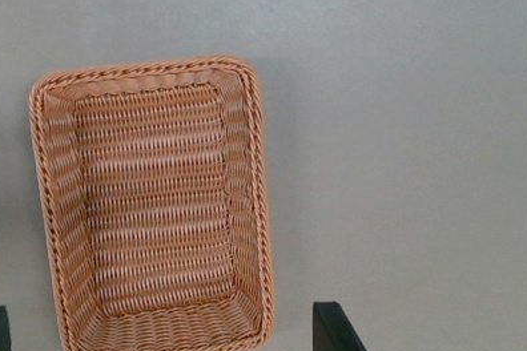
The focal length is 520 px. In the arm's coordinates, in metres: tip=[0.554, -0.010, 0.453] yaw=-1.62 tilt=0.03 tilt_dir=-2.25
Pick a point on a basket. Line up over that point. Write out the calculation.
Basket: pixel (149, 149)
Going straight down, the gripper lands at: (175, 128)
Error right in the image ≈ -0.031 m
Error up in the image ≈ -0.025 m
Image right, in the arm's axes = (cos(yaw), sin(yaw)) = (cos(-1.62), sin(-1.62)) = (-0.049, -0.999)
Image up, in the arm's axes = (-sin(yaw), cos(yaw)) = (0.999, -0.049)
Move = error right × image right + error up × image up = -0.031 × (-0.049, -0.999) + (-0.025) × (0.999, -0.049) = (-0.023, 0.032) m
New position = tip + move = (0.554, -0.010) + (-0.023, 0.032) = (0.531, 0.022) m
Length of the move = √((-0.023)² + 0.032²) = 0.039 m
Lined up before moving (within 0.02 m)? 0.039 ≥ 0.02, so no
